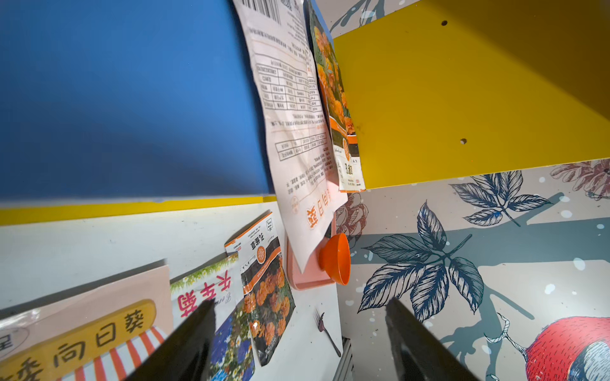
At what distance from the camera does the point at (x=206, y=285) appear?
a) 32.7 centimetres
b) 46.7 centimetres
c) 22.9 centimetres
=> c
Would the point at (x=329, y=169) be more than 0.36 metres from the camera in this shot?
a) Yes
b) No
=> b
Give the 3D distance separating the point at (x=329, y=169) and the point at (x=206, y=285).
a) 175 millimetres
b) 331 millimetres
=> a
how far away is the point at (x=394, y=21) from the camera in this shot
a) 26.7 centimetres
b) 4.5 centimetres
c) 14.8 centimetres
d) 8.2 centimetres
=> a
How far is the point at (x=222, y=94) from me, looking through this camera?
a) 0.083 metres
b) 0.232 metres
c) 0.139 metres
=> a
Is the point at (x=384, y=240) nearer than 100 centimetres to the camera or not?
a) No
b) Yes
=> b
